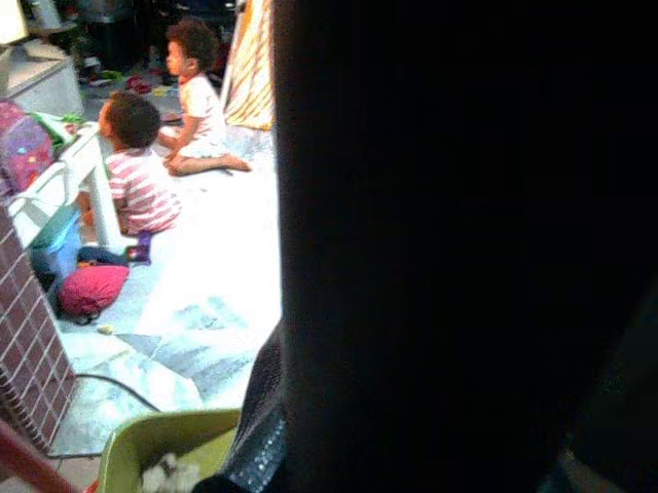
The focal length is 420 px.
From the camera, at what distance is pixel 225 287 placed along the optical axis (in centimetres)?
125.6

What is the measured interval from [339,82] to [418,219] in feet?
0.074

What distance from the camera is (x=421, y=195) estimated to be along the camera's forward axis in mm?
61

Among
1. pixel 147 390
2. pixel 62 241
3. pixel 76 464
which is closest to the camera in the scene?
pixel 76 464

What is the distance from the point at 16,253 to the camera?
710 mm

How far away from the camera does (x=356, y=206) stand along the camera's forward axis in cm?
6.2

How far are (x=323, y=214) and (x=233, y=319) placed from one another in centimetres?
114.3

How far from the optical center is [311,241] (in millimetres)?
64

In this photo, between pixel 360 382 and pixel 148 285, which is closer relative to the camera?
pixel 360 382

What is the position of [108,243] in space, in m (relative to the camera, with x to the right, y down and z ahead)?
(-0.666, 0.003, 1.262)

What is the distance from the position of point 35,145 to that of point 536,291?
3.445ft

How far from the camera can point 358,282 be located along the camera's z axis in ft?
0.212

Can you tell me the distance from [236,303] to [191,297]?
131 mm

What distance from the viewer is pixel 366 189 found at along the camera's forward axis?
62 millimetres

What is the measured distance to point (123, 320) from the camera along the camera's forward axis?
1.105 metres

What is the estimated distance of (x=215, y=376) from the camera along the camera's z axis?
3.306 feet

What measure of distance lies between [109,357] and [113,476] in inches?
21.70

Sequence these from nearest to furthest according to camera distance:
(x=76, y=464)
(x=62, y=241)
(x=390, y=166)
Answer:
(x=390, y=166) < (x=76, y=464) < (x=62, y=241)

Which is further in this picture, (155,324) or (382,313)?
(155,324)

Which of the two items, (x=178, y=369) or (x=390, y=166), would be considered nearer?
(x=390, y=166)

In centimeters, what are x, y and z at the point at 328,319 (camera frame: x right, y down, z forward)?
(0.0, 1.2, 6.7)

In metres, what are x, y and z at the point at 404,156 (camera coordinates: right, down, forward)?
(0.011, -0.012, 0.060)

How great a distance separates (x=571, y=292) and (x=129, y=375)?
1090 millimetres
